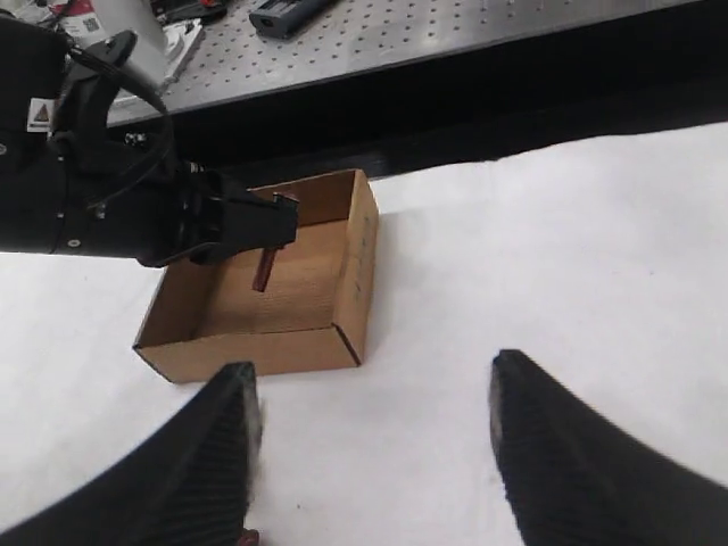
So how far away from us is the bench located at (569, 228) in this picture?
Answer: Approximately 39.9 cm
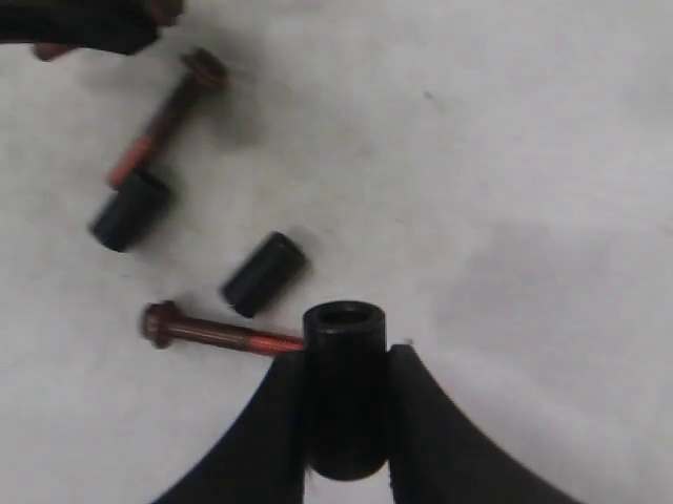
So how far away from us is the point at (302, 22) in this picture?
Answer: Approximately 21.1 cm
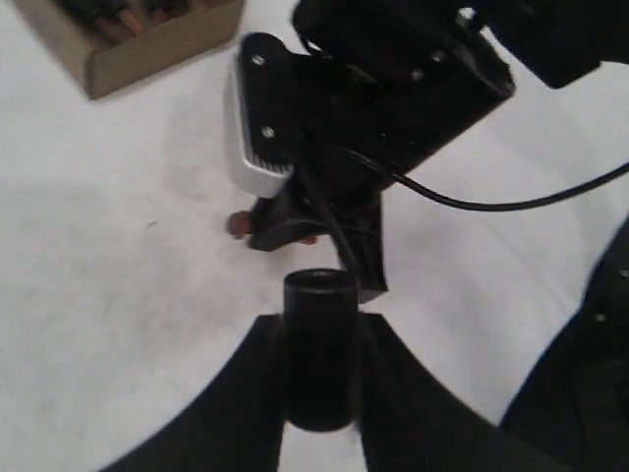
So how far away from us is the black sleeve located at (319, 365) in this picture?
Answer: Approximately 10.4 cm
